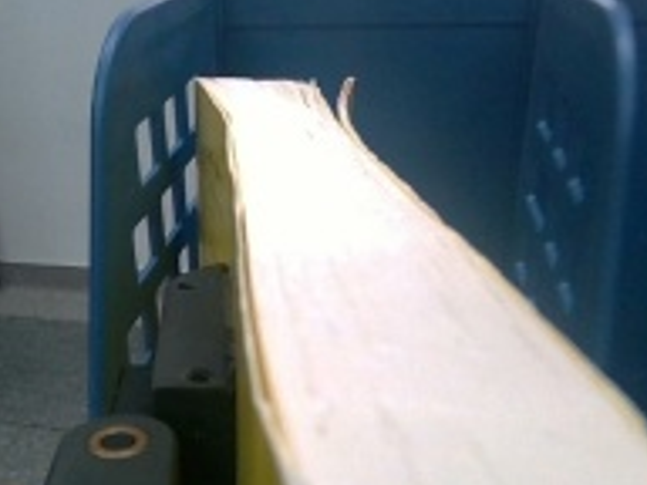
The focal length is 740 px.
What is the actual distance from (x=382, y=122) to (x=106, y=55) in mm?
90

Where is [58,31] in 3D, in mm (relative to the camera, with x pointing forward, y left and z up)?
(1606, 596, 474)

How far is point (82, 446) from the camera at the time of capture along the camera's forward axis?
0.247ft

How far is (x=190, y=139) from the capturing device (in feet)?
0.56

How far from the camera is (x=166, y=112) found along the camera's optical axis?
0.546 feet

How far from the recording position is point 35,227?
1816 millimetres

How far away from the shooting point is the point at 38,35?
63.47 inches

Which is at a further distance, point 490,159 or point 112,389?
point 490,159

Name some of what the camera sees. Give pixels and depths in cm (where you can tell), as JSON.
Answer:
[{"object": "thick yellow book", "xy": [422, 385]}, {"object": "blue divider", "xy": [581, 166], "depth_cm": 13.7}]

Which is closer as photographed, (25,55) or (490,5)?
(490,5)

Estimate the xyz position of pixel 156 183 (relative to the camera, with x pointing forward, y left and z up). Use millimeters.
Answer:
(150, 35, 12)

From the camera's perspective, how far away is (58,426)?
1.41m

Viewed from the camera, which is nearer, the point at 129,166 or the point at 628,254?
the point at 129,166

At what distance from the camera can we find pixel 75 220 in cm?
179.9

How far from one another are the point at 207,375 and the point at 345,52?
0.403ft

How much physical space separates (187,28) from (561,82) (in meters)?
0.08

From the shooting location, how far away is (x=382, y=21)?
0.616 ft

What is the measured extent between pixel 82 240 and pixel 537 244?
1.78 meters
